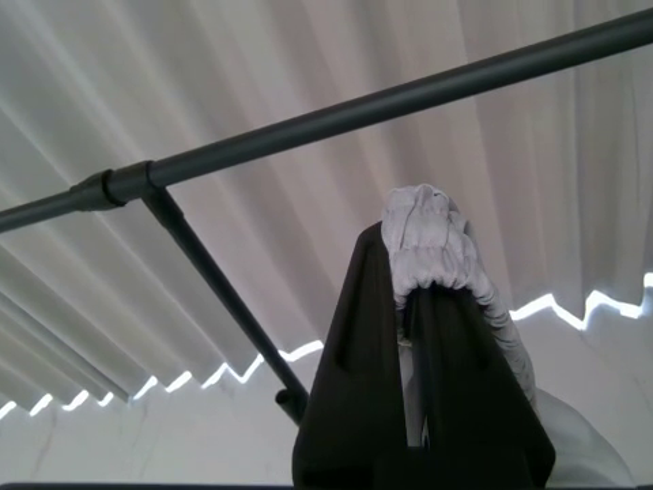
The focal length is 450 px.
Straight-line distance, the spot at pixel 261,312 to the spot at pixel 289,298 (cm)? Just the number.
13.1

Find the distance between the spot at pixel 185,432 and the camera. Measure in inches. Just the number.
62.9

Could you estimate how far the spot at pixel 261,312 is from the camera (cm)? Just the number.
149.6

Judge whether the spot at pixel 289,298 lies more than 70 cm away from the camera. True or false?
True

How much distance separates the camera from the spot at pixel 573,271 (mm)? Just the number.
1235

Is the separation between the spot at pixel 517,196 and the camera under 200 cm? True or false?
True

